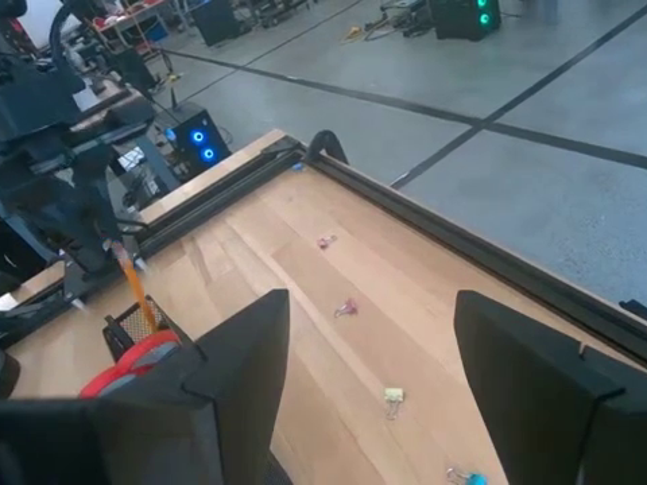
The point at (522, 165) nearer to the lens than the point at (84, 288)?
no
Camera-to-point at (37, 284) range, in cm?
79.7 centimeters
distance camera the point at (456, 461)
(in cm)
30.6 centimeters
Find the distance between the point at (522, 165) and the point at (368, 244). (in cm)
165.9 centimeters
